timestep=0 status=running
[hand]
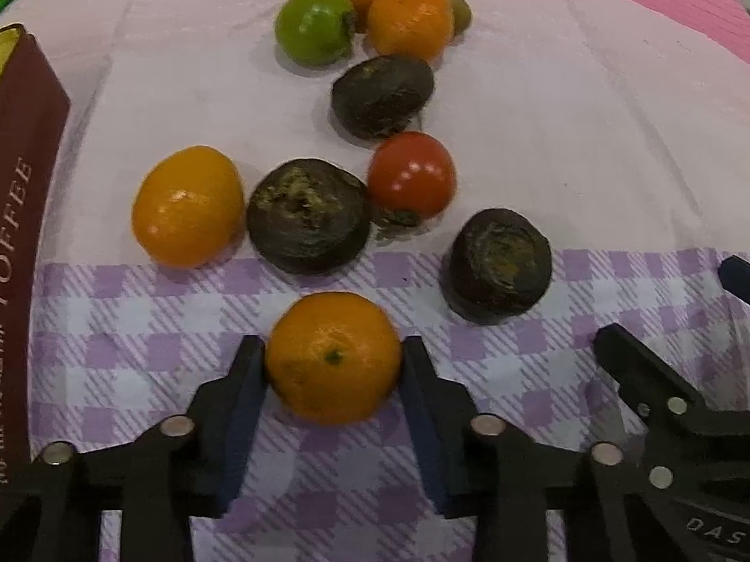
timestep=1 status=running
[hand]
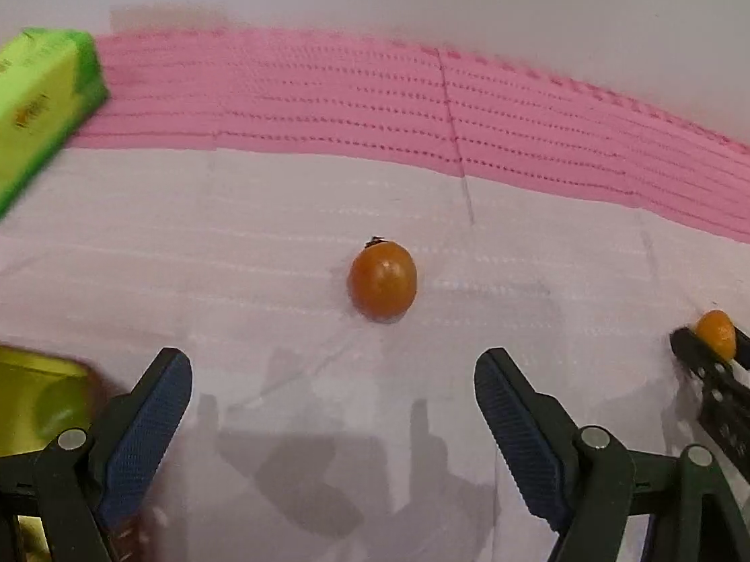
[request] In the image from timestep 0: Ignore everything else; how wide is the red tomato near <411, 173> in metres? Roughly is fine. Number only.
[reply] 0.03
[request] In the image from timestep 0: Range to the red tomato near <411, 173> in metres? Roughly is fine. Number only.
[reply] 0.13
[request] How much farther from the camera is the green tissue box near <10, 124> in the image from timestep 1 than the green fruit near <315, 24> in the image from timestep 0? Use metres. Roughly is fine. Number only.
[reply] 0.04
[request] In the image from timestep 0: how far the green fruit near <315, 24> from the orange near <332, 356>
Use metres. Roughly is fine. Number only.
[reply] 0.13
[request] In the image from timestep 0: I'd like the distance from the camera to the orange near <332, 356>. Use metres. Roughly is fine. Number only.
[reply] 0.10
